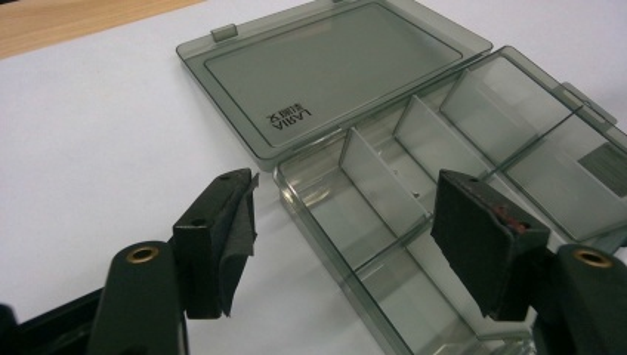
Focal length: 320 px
distance from camera to the lid at [289, 116]? Answer: About 20.6 cm from the camera.
Depth of point [442, 303] from the viewer? Answer: Roughly 17.6 cm.
dist point [237, 42] to the lid at [289, 116]? Answer: Approximately 9.3 cm.
Give the depth of point [138, 70] relative to the camera. Answer: 23.7 cm, roughly.
Could you check if point [48, 19] is closer to the camera than 20 cm? Return a boolean. Answer: false
Compare the depth of point [237, 42] and point [263, 253]; which is closer to the camera? Answer: Point [263, 253], I think.
